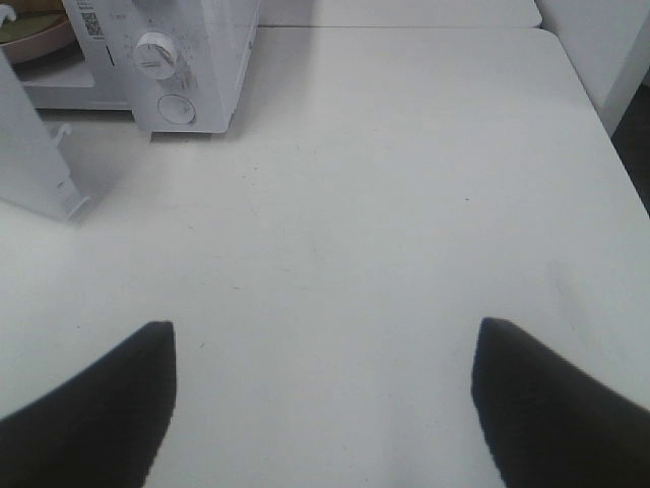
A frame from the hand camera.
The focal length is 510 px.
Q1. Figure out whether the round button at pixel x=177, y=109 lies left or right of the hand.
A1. left

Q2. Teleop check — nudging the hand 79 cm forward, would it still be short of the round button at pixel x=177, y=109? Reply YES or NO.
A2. NO

